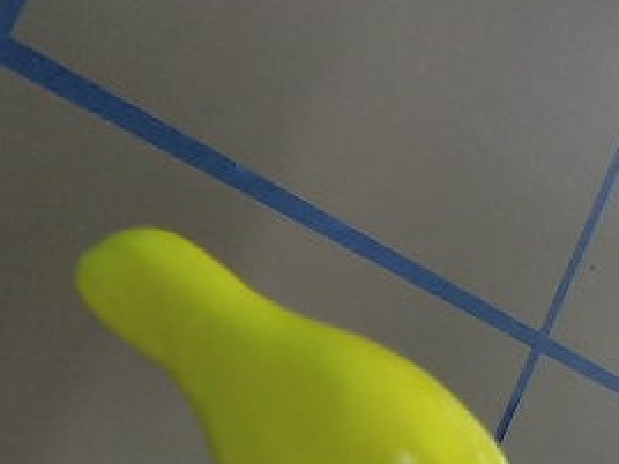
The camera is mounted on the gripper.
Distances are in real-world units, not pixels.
[request] distance the point at (10, 236) and the point at (322, 352)
[reply] About 0.287 meters, straight-line.
[request] What's the depth of the point at (239, 379) in this frame?
[reply] 0.129 meters or so.
[request] In three-dimensional space, how far apart are the point at (192, 93) and the point at (506, 412)?
[reply] Roughly 0.307 meters.
